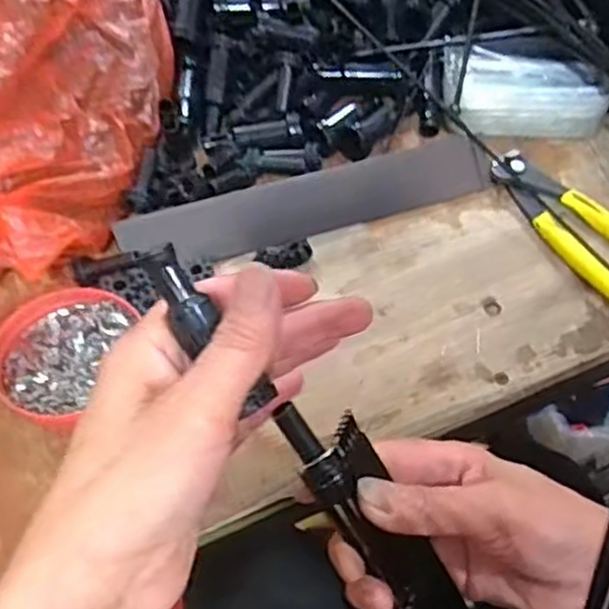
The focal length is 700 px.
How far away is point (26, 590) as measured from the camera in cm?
20.8

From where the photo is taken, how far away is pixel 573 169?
0.49 meters

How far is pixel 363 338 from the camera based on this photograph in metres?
0.42

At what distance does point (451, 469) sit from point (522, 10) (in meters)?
0.37

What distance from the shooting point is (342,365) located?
0.41 meters

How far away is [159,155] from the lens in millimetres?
494

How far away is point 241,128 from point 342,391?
20.5 centimetres

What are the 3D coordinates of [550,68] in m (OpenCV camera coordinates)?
(0.184, -0.170, 0.511)

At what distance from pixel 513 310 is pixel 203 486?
26.0 cm

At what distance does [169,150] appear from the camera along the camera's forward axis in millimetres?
496

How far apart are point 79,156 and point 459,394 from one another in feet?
0.87

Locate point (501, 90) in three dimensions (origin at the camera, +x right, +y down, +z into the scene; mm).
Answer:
(148, -153, 514)

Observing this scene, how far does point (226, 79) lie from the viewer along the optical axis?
1.725 ft

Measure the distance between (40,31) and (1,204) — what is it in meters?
0.10

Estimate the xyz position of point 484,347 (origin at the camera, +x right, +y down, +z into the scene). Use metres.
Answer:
(0.111, 0.027, 0.409)

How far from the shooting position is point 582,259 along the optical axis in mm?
429

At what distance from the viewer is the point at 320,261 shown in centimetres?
45.8
